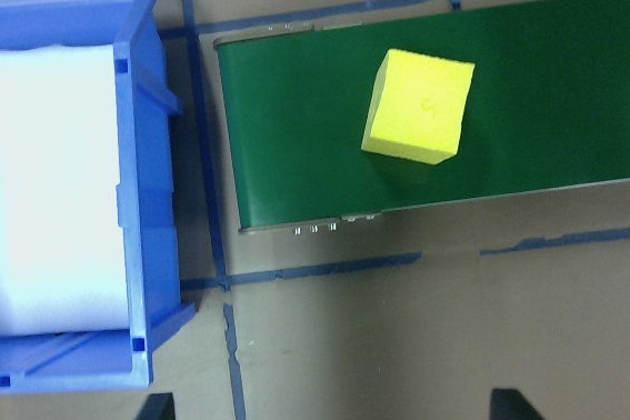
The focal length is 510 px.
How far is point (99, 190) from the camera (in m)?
0.44
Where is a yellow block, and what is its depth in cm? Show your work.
Pixel: (418, 105)
Opposite edges: (407, 159), (428, 55)
Size in pixels = √((428 - 407)² + (159 - 55)²) = 106 px
Real size ≈ 7.4 cm
Depth = focal length × real size / size in pixels = 510 × 7.4 / 106 = 35.6 cm
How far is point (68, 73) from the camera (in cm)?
44.7
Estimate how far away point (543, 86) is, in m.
0.39
